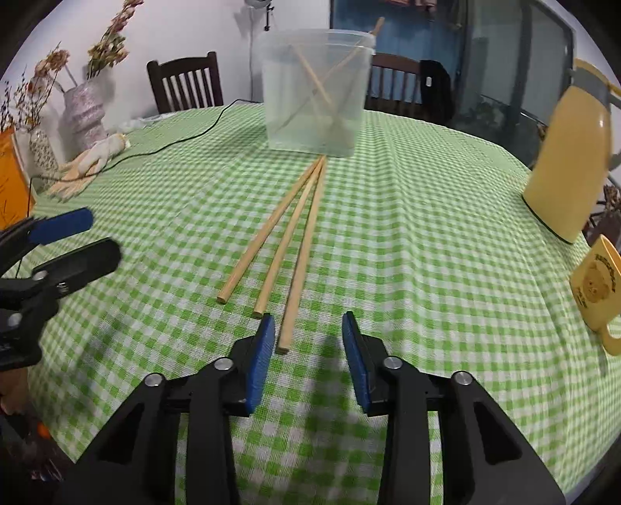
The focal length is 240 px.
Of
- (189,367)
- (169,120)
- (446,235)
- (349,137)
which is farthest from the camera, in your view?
(169,120)

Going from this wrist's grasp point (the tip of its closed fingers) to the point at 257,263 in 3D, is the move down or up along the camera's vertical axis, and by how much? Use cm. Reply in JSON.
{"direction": "up", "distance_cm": 3.2}

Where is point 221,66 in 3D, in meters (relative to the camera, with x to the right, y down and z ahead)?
(-0.537, -1.176, 1.052)

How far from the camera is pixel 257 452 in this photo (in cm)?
8.5

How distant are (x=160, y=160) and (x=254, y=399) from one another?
38.8 cm

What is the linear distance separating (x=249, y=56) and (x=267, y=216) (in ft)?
5.820

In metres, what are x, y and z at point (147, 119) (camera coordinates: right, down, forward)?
(-0.560, -0.478, 0.585)

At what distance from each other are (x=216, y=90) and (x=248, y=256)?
1.093m

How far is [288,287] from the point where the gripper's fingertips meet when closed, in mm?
35

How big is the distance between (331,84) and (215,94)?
948 millimetres

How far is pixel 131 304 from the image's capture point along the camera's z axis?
0.137m

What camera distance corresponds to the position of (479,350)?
0.120m

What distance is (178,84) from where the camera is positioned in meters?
0.643

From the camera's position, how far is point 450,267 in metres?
0.170

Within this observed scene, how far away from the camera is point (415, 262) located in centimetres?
17.0

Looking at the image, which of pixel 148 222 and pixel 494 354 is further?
pixel 148 222

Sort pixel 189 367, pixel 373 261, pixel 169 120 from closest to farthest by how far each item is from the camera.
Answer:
pixel 189 367
pixel 373 261
pixel 169 120

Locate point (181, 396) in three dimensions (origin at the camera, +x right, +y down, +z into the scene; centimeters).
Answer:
(-4.2, 4.6, 6.1)

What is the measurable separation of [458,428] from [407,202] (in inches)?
8.59

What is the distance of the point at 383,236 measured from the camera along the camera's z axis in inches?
7.53

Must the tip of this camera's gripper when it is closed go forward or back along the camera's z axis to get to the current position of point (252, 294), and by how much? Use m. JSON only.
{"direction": "forward", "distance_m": 0.022}

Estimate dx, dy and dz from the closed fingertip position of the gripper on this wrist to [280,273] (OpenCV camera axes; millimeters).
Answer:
(-21, -25, 34)

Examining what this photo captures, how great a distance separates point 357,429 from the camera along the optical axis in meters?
0.095

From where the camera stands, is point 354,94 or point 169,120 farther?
point 169,120

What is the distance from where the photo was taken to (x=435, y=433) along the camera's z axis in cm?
8.8

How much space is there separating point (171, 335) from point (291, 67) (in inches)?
11.89

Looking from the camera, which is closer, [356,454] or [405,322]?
[356,454]
